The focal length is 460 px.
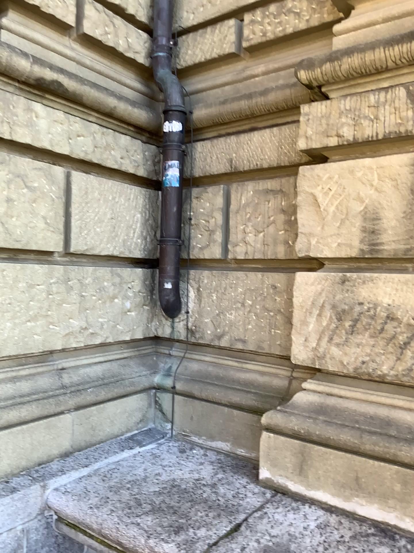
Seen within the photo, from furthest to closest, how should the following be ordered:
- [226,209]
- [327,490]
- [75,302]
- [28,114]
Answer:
[226,209] > [75,302] > [28,114] > [327,490]

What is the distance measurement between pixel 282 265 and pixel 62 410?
1353 millimetres

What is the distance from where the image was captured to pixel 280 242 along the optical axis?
244 centimetres

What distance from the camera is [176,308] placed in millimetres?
2877

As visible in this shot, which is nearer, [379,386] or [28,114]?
[379,386]

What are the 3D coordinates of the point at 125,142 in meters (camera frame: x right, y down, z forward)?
(-0.49, -0.77, 2.74)

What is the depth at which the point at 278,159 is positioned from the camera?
8.19 ft

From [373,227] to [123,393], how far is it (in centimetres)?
162

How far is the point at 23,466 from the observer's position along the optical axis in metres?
2.12

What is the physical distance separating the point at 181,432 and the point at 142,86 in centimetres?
220

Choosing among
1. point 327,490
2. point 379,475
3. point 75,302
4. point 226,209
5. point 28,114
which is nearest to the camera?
point 379,475

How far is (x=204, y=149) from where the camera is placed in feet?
9.13

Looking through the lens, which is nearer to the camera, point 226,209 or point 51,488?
point 51,488

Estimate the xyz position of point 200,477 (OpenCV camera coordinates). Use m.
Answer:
(-0.03, 0.99, 2.18)

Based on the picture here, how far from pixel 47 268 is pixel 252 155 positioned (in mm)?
1271

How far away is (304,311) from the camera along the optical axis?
2146 mm

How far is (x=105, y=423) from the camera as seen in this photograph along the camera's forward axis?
2.50m

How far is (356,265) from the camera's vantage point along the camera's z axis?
215cm

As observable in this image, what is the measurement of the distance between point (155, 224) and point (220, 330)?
2.68ft

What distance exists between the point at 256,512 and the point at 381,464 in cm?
55

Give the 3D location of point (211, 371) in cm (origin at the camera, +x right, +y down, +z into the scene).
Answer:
(3, 60, 270)

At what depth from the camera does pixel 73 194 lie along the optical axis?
2.43 m
